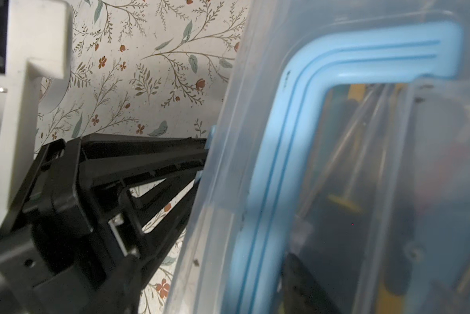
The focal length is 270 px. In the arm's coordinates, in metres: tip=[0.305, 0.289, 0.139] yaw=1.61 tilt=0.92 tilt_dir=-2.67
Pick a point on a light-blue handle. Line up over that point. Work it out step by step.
Light-blue handle: pixel (296, 93)
Spot straight below the gripper: (291, 241)
Offset right in the image ≈ 0.038 m
Offset up in the image ≈ 0.053 m
Image right, in the arm's axes = (cos(yaw), sin(yaw)) = (cos(1.61), sin(1.61)) = (-0.039, 0.999)
Image up, in the arm's axes = (-sin(yaw), cos(yaw)) = (-0.999, -0.039)
Move = offset right * image right + offset up * image up = 0.038 * (-0.039, 0.999) + 0.053 * (-0.999, -0.039) = (-0.054, 0.036) m
Target = tip + move = (0.305, 0.289) + (-0.054, 0.036) = (0.251, 0.325) m
Length of the move = sqrt((-0.054)^2 + 0.036^2) = 0.065 m
Lined up to begin with (within 0.02 m)? 0.065 >= 0.02, so no
